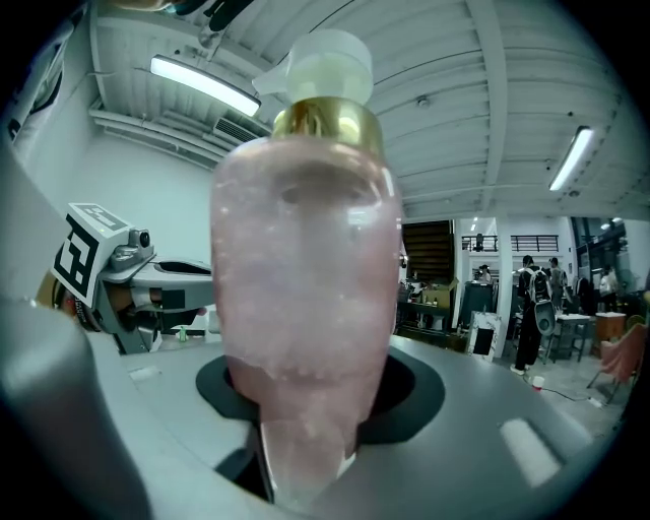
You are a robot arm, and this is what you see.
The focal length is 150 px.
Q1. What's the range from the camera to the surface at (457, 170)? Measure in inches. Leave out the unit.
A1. 64.0

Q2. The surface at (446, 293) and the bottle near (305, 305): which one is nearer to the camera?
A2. bottle near (305, 305)

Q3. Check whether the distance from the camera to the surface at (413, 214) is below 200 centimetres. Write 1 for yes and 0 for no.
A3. 0

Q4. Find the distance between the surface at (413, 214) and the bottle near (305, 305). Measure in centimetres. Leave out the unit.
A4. 368.6

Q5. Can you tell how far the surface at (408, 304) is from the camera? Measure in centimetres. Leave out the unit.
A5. 269.8

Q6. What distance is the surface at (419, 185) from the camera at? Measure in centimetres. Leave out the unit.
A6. 221.5

